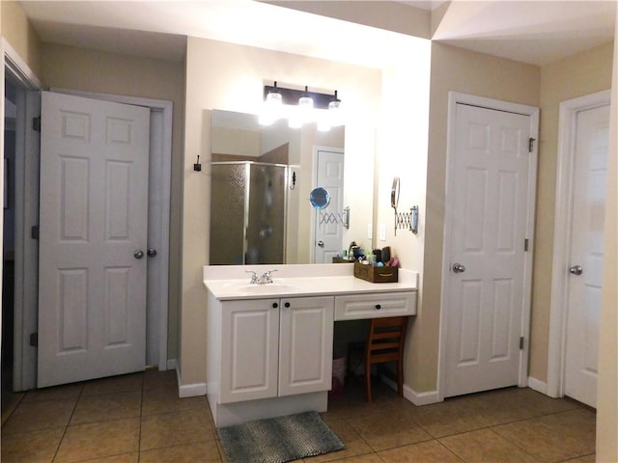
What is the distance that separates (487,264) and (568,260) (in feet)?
1.77

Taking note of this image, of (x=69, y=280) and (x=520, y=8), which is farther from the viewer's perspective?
(x=69, y=280)

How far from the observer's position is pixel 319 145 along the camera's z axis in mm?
2992

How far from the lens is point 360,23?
7.89 feet

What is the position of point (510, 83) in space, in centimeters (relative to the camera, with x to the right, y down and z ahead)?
(142, -104, 287)

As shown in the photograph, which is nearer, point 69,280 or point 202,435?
point 202,435

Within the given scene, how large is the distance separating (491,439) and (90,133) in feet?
10.5

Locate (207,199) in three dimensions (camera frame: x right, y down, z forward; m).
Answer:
(-0.68, -0.22, 2.73)

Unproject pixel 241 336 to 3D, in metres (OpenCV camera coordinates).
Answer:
(-0.38, 0.59, 2.29)

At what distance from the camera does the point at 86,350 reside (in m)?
2.90

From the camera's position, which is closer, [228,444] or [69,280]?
[228,444]

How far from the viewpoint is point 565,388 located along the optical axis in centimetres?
283

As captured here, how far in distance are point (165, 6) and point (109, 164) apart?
3.85 ft

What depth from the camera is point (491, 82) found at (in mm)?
2816

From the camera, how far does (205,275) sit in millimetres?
2723

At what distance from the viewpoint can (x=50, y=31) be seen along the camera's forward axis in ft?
8.61

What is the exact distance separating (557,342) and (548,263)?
550mm

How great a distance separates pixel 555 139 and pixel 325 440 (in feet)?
8.23

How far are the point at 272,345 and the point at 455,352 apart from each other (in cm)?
130

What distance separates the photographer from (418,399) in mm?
2688

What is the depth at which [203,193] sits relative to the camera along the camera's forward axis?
272 cm
